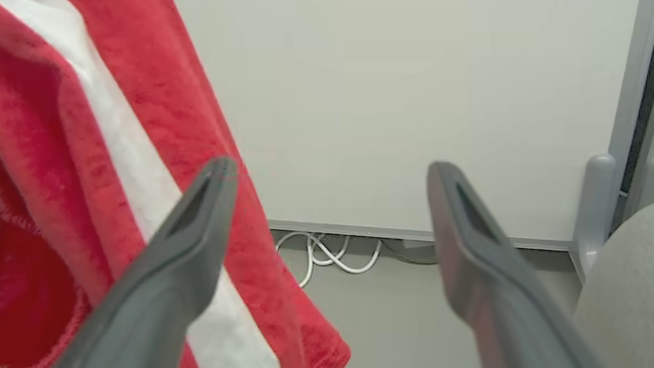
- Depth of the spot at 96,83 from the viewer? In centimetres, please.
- I'd say 12.9 centimetres.
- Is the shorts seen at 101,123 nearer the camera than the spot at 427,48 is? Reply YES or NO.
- YES
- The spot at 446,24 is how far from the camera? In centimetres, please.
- Roughly 64.3 centimetres from the viewpoint.
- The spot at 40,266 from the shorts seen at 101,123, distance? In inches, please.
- About 3.0 inches.
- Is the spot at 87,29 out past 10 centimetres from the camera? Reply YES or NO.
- YES
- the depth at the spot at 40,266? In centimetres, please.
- It's 17.5 centimetres away.
